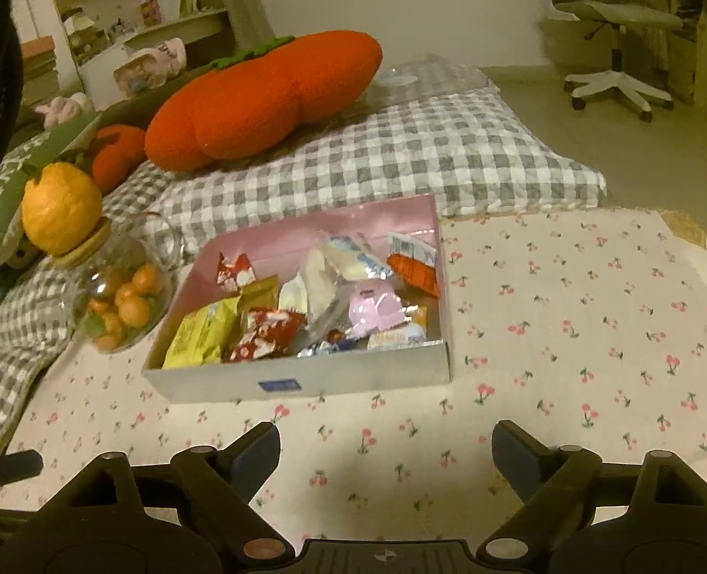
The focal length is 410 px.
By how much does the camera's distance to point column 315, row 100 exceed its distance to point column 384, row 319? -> 6.4 inches
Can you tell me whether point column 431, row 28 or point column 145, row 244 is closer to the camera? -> point column 145, row 244
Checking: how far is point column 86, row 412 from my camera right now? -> 14.1 inches
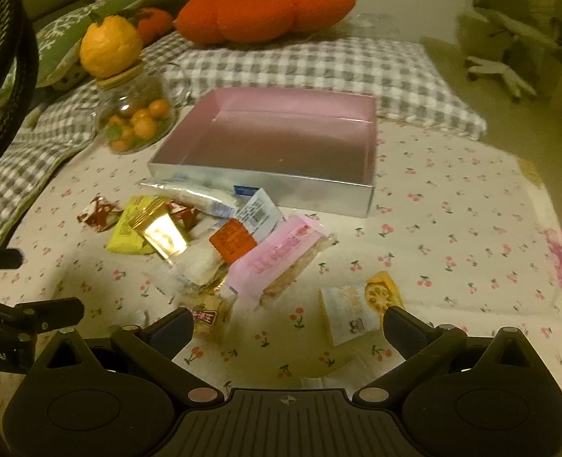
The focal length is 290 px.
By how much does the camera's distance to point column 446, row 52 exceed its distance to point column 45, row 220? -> 50.8 inches
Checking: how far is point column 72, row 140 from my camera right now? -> 16.4 inches
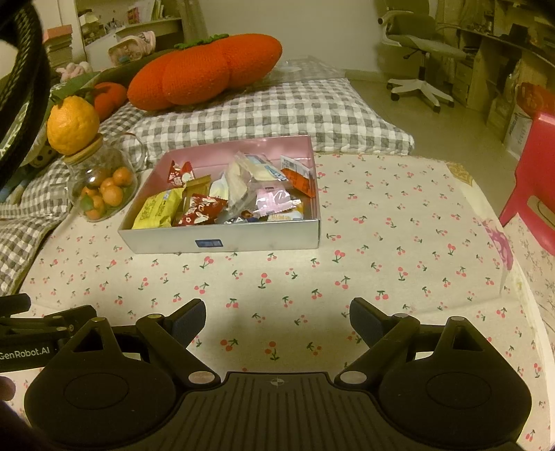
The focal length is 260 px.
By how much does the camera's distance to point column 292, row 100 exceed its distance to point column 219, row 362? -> 8.8 inches
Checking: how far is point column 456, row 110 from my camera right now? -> 57.3 inches
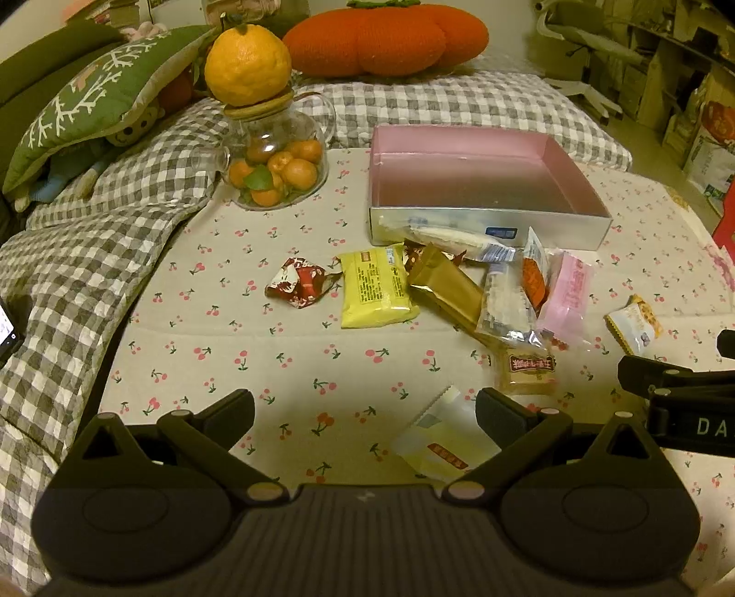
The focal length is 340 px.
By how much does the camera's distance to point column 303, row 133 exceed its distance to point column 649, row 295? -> 4.2 inches
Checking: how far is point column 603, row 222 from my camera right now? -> 10.7 inches
